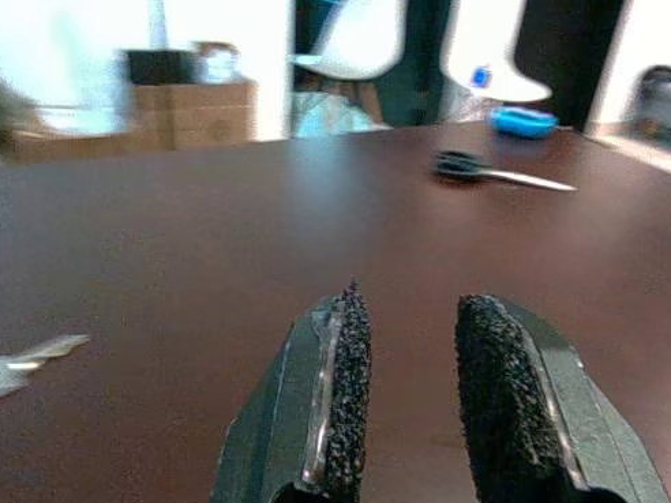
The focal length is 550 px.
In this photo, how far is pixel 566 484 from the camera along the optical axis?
2.52 inches

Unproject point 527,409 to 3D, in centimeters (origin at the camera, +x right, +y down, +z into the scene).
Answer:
(2.6, 2.1, 7.3)

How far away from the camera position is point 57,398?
0.838ft

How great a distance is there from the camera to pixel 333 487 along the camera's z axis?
2.68 inches

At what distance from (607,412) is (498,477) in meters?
0.018

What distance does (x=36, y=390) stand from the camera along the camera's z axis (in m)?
0.259

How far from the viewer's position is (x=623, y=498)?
0.063m

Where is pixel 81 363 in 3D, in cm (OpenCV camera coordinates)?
(-12.4, 5.5, 27.7)

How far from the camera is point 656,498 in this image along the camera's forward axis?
0.063 metres

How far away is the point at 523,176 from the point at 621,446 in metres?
0.548

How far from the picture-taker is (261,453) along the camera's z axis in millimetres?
71

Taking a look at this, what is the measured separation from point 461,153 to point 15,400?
495 millimetres

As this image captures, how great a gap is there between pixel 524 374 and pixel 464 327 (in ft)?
0.086

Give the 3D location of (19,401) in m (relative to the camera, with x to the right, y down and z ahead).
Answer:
(-0.140, 0.067, 0.252)

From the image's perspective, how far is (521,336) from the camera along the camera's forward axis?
0.280 feet

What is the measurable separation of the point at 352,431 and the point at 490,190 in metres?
0.489

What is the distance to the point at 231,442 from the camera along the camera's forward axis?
0.246 feet
